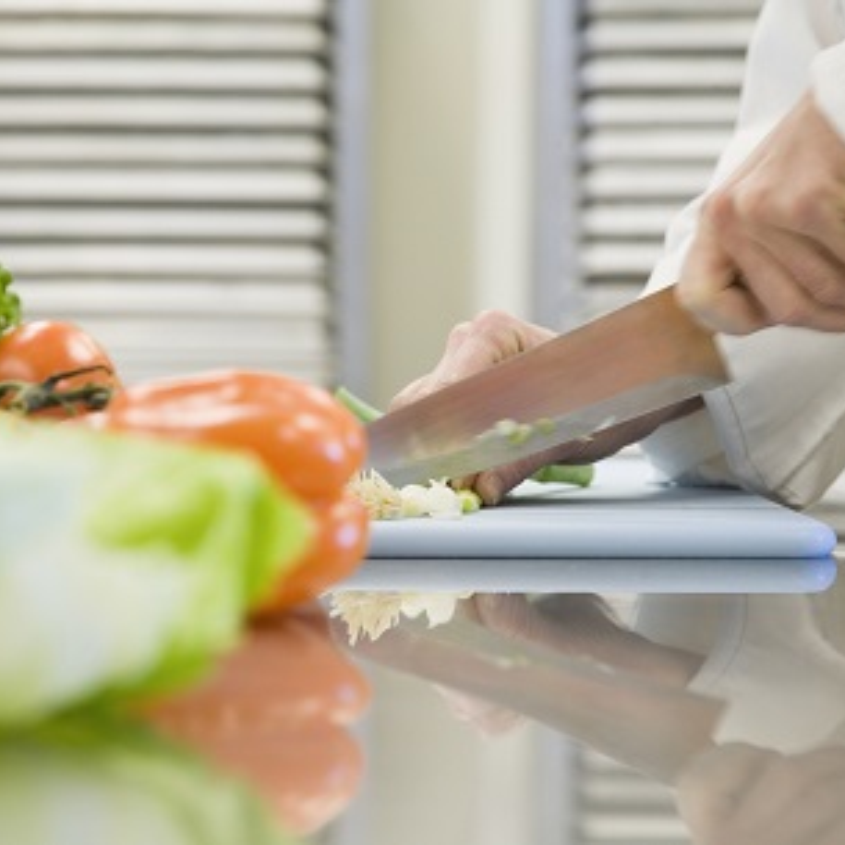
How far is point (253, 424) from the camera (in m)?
0.70
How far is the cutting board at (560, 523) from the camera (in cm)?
104.9
